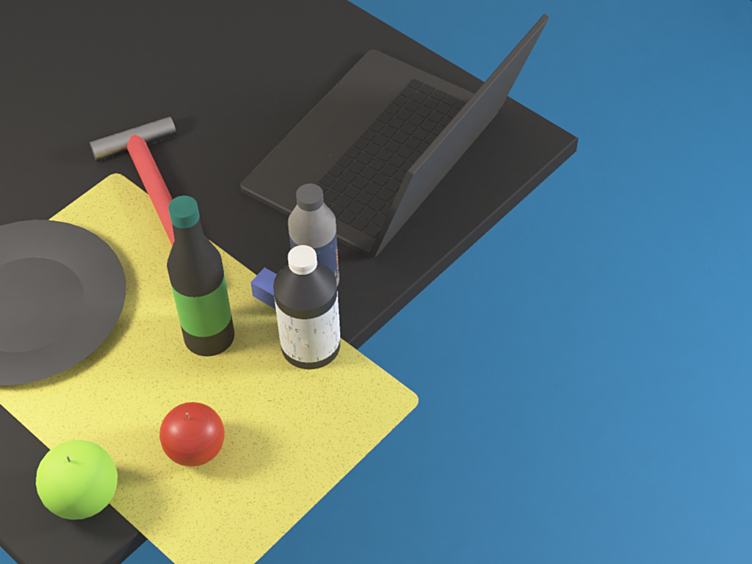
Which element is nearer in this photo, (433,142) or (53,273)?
(433,142)

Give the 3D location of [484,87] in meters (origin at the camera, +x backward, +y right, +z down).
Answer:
(-1.467, 0.125, -0.225)

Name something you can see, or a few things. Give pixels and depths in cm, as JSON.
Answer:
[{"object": "hammer", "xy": [142, 161], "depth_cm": 162.9}]

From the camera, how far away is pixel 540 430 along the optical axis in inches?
86.92

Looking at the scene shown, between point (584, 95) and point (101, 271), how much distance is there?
1458 mm

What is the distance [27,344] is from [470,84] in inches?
27.12

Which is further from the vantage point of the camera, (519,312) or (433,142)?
(519,312)

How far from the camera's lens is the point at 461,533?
2091mm

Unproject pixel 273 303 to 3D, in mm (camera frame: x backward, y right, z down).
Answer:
(-1506, -122, 26)

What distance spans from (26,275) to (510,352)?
102.6cm

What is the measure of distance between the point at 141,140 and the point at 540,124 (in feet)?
1.734

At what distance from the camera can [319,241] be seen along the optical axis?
1.443 metres

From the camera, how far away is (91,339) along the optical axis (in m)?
1.475

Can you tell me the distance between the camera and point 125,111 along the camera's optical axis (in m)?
1.720

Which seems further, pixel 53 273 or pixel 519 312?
pixel 519 312

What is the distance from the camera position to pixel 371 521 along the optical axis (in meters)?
2.106

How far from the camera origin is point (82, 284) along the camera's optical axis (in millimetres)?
1535

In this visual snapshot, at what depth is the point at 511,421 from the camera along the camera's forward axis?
2.220 metres
